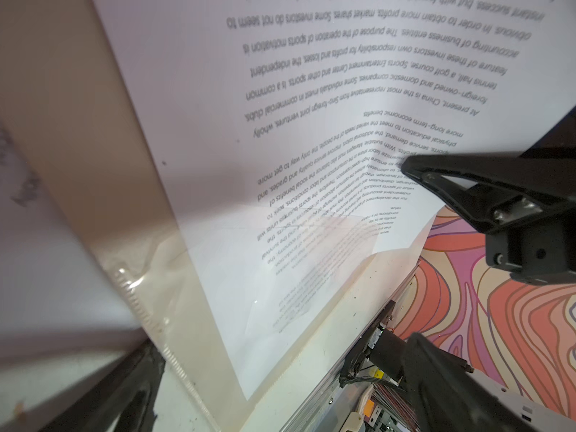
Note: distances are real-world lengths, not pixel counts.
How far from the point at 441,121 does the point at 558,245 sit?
0.321ft

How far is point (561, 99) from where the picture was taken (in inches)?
5.24

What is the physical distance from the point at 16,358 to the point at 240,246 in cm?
7.4

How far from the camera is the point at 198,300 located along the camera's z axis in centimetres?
10.4

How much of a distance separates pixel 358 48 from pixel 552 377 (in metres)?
0.796

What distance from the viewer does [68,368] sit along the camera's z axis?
0.239 feet

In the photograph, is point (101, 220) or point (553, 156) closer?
point (101, 220)

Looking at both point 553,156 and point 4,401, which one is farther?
point 553,156

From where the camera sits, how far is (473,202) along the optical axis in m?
0.181

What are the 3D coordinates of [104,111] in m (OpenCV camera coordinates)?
(-0.045, -0.024, 0.057)

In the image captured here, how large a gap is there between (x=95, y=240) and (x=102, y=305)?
0.071 ft

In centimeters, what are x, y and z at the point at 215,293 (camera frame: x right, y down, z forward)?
(-3.4, 3.3, 11.1)

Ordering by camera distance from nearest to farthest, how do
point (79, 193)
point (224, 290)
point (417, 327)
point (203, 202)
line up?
point (79, 193)
point (203, 202)
point (224, 290)
point (417, 327)

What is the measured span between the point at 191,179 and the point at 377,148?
141mm

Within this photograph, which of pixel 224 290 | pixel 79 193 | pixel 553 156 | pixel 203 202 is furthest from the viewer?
pixel 553 156

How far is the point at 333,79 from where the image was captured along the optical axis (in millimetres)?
114

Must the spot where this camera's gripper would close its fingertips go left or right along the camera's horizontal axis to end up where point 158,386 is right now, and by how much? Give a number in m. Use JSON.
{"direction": "left", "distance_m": 0.047}

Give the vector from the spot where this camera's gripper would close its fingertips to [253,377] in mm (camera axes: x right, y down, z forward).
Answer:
(-20, 55, 74)

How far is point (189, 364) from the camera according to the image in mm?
115

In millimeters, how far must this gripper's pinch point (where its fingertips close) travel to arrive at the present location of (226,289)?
37

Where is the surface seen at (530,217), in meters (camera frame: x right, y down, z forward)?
(0.154, 0.001, 0.159)

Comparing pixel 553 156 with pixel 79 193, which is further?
pixel 553 156

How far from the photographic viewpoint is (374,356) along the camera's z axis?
1.404ft

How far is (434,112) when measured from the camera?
0.504 ft

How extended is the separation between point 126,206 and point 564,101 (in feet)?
0.695

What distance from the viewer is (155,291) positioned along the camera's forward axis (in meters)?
0.087

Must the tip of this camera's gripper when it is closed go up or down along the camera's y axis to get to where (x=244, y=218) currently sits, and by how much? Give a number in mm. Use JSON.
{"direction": "up", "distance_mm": 49}
